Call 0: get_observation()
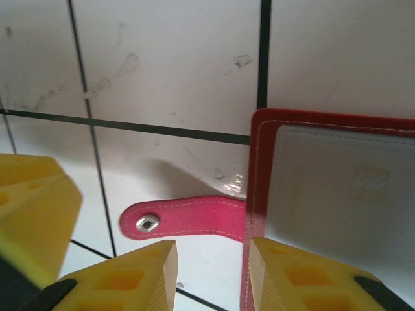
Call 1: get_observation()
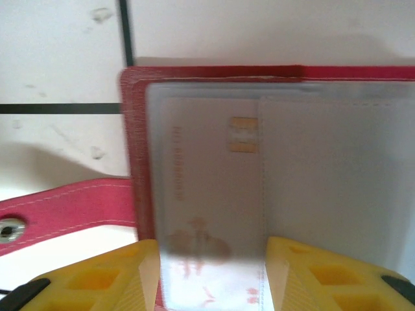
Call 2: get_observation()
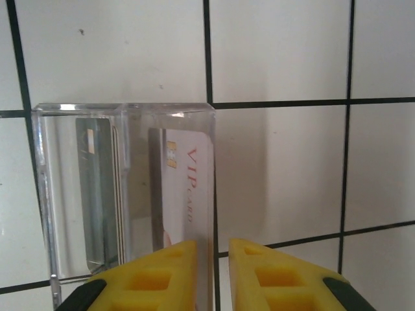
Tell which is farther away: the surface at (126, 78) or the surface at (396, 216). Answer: The surface at (396, 216)
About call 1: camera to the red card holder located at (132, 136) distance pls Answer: 8.8 cm
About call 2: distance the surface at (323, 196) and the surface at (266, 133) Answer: 6.6 cm
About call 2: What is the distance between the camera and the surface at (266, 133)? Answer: 16.8 cm
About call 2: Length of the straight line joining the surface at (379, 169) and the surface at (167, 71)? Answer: 17.1 cm
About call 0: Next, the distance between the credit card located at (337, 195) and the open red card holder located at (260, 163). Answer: 2.9 cm
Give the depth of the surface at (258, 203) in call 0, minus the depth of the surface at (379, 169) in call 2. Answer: -9.0 cm
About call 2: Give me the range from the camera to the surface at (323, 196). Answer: 18.6 cm
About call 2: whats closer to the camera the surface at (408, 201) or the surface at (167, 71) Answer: The surface at (167, 71)
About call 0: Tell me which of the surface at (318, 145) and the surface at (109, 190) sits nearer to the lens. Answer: The surface at (318, 145)
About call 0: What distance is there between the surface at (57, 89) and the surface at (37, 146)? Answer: 5.7 cm
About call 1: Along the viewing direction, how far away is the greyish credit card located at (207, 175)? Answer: 8.5 cm
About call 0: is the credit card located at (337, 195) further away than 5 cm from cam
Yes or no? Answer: Yes
